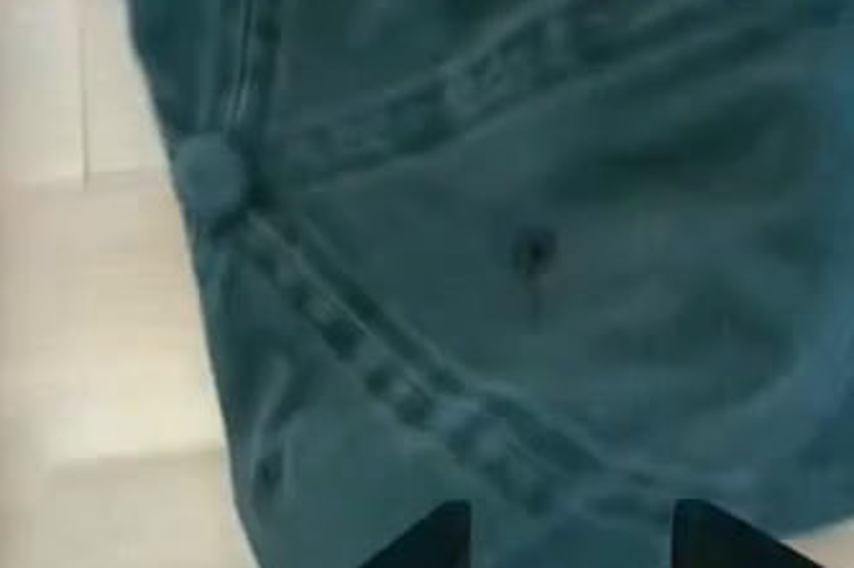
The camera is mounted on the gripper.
1. Relative to the grey hat at (701, 211), how far left/right, up/down and forward/back is the top button at (213, 170), using the camera's directions? Report lengths in cm. Count right and down and forward as positive.
[-9.5, -1.4, 2.4]
2. Is a gripper opening of 4 centimetres too small to fit around the top button?
nope
